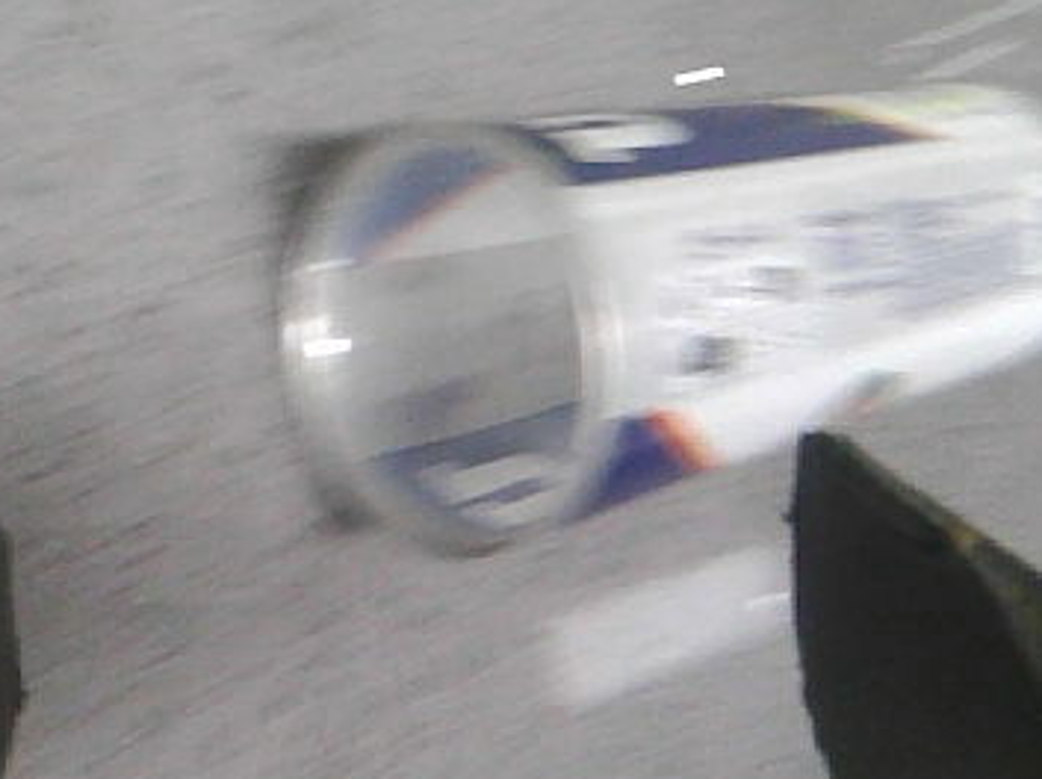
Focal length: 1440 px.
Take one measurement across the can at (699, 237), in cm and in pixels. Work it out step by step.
Actual size: about 6.6 cm
Opposite edges: (690, 111), (717, 464)
Size in the image = sqrt((717 - 690)^2 + (464 - 111)^2) = 354 px
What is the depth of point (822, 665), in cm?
11.0
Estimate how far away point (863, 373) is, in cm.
27.6
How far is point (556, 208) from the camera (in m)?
0.235
